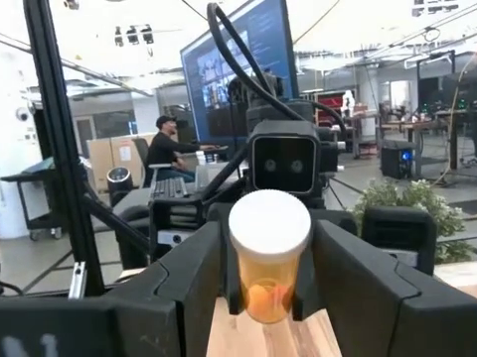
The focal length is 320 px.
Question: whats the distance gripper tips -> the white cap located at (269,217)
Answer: 0.7 cm

